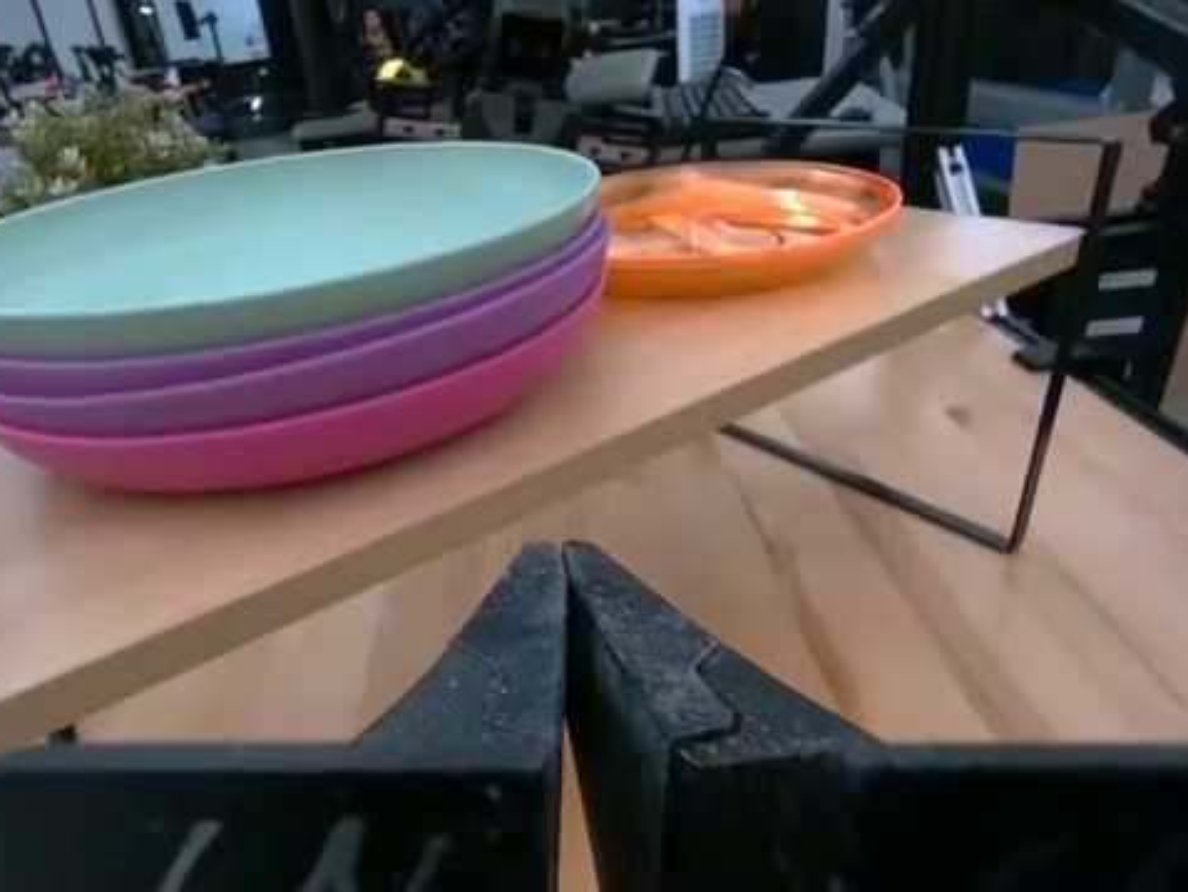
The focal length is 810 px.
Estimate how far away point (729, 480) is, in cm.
44.6
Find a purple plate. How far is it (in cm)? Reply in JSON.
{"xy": [314, 383], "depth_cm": 16.5}
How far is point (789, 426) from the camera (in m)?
0.492
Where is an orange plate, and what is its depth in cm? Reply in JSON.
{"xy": [734, 229], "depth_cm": 34.4}
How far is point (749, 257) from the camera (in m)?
0.266
